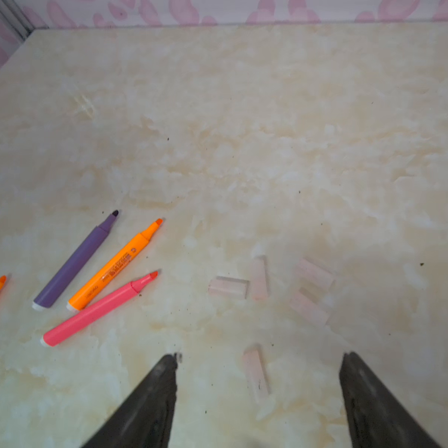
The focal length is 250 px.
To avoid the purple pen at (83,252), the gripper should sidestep right.
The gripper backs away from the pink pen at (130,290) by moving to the right.
